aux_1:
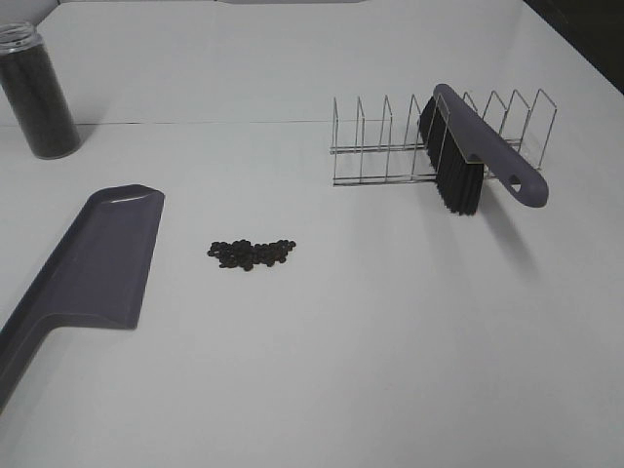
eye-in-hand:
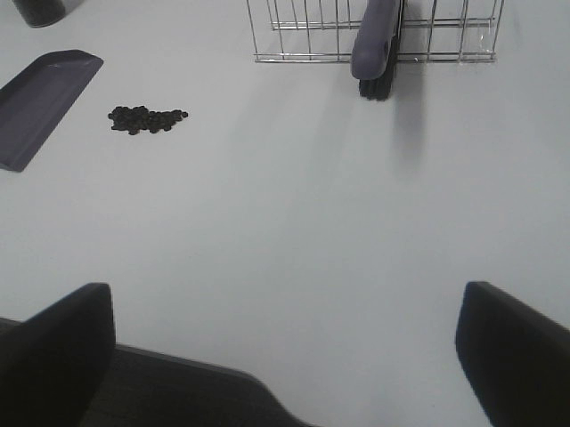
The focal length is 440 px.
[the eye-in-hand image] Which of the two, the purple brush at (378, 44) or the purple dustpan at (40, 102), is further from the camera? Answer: purple dustpan
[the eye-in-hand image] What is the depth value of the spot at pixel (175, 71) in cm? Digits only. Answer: 60.8
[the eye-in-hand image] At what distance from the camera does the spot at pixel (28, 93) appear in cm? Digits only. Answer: 61.9
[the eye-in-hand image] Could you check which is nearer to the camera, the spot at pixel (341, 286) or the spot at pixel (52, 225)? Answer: spot at pixel (341, 286)
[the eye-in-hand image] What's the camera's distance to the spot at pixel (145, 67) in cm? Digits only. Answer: 62.3
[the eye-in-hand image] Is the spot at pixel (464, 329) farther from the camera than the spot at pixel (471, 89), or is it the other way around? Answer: spot at pixel (471, 89)
